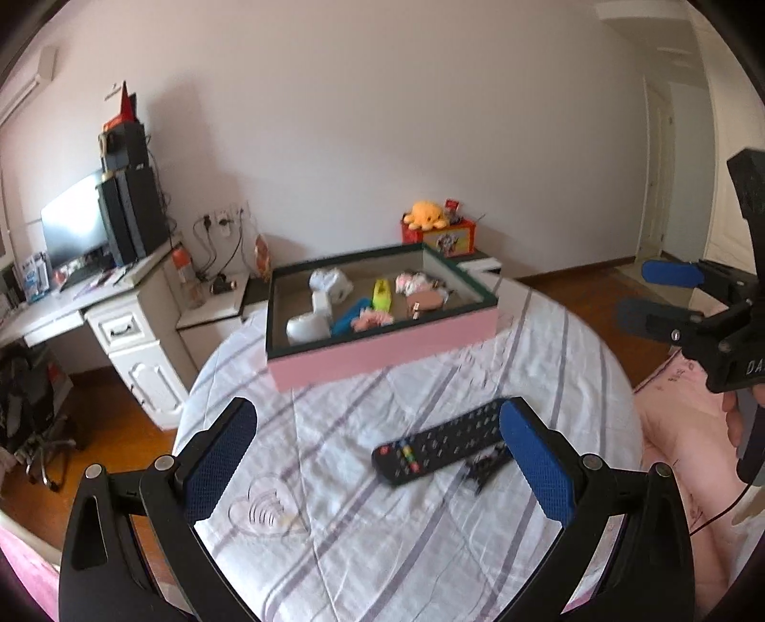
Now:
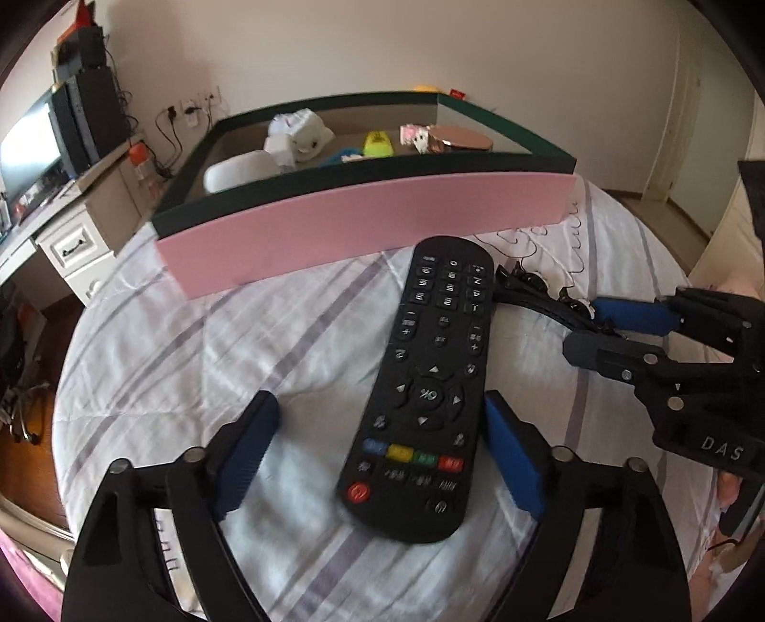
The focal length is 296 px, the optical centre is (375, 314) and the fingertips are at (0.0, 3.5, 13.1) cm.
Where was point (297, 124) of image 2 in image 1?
[330, 281]
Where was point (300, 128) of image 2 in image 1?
[332, 285]
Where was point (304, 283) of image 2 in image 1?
[344, 386]
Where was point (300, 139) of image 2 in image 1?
[332, 292]
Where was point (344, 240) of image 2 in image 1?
[364, 363]
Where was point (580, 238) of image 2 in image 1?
[505, 345]
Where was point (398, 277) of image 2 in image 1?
[392, 383]
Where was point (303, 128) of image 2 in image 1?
[334, 285]
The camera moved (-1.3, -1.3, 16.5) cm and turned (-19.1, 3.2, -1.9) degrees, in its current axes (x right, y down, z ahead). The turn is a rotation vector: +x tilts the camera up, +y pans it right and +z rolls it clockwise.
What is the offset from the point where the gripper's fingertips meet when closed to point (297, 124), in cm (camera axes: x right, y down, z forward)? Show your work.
Match in image 1: (330, 281)
Lens distortion: too large to triangulate
Depth ~ 22.7 cm
Right of the camera ~ -7.2 cm
Down from the camera ~ -17.8 cm
Offset = (right, down, depth) - fingertips = (-7.2, -17.8, 22.7) - (0.0, 3.5, 13.1) = (-7.2, -21.3, 9.6) cm
Between the fingers? no
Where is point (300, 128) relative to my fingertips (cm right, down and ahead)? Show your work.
Match in image 1: (332, 285)
Lens distortion: too large to triangulate
Depth ~ 22.8 cm
Right of the camera ~ -6.9 cm
Down from the camera ~ -17.2 cm
Offset = (right, down, depth) - fingertips = (-6.9, -17.2, 22.8) - (0.0, 3.5, 13.1) = (-6.9, -20.7, 9.7) cm
Between the fingers? no
